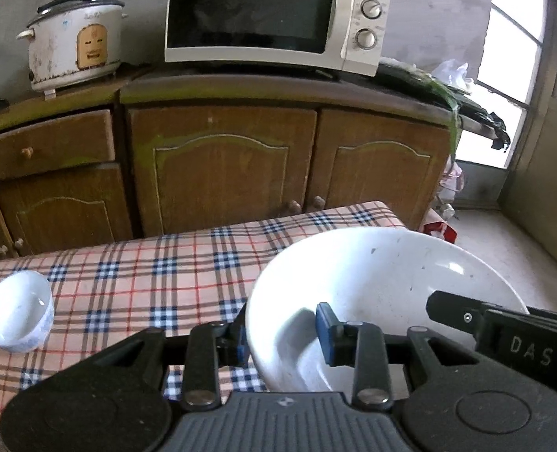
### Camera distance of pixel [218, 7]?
451mm

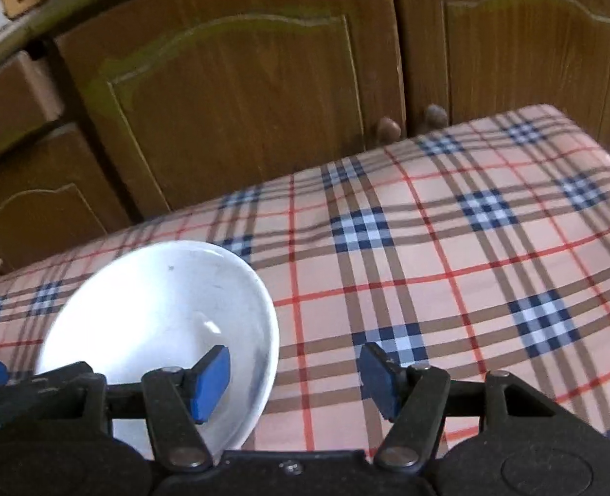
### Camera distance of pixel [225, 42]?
325mm

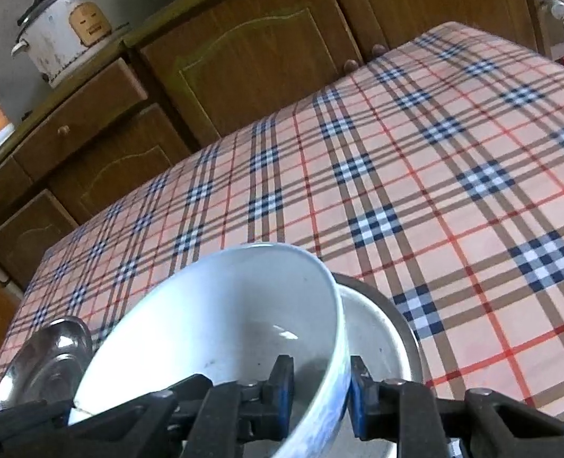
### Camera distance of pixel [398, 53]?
600mm

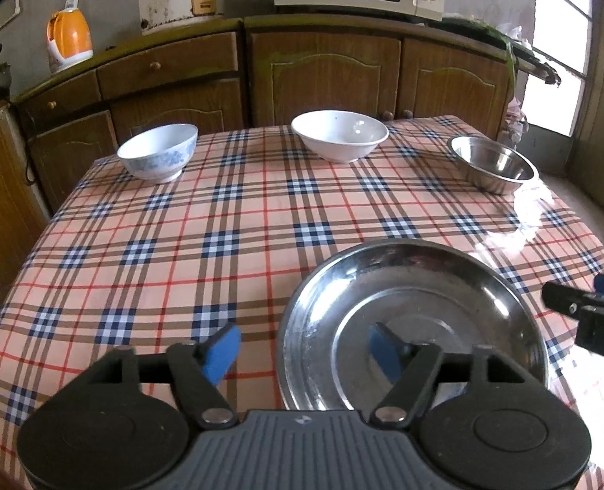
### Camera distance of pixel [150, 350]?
213mm

